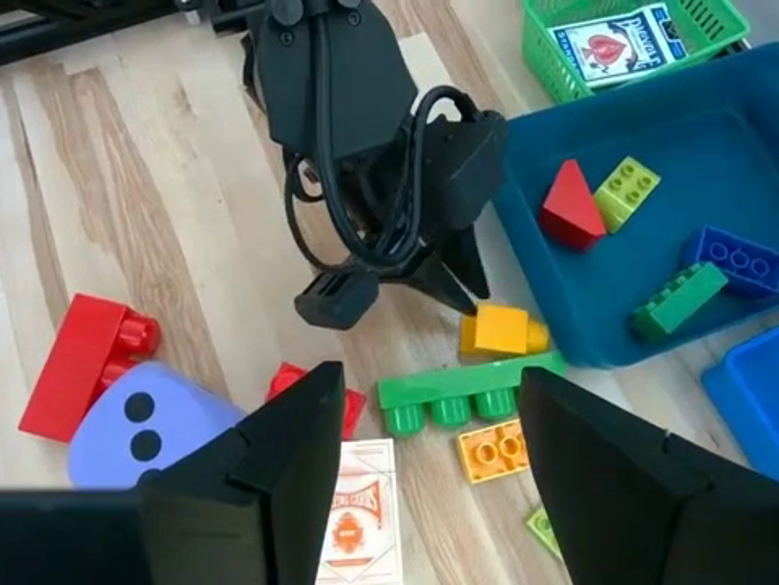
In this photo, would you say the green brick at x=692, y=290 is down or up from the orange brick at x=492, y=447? Up.
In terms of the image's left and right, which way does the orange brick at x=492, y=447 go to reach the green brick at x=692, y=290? Right.
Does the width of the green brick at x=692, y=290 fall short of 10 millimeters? No.
